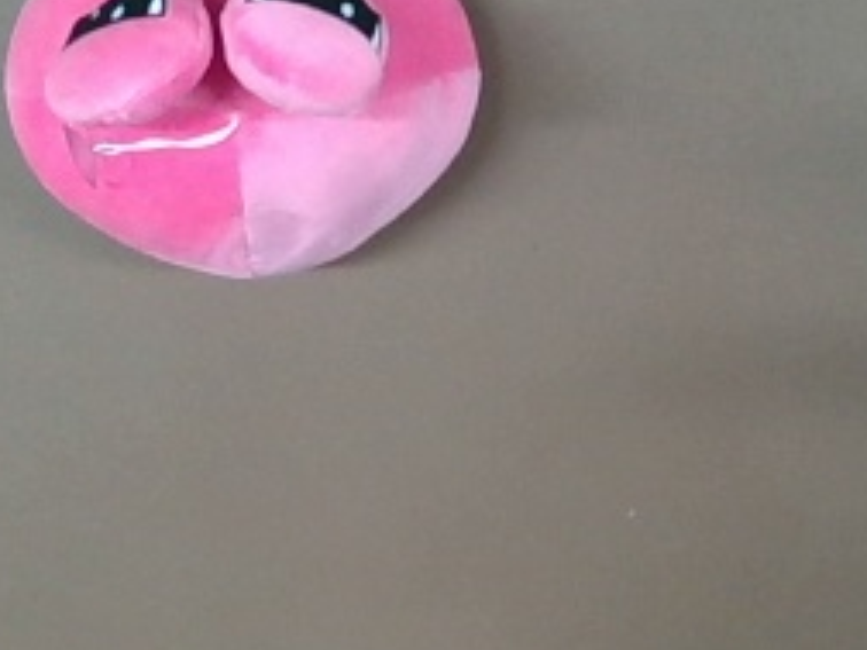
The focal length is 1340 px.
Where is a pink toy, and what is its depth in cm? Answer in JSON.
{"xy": [245, 84], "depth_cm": 45.1}
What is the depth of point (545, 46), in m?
0.602
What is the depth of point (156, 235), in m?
0.523
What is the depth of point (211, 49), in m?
0.447
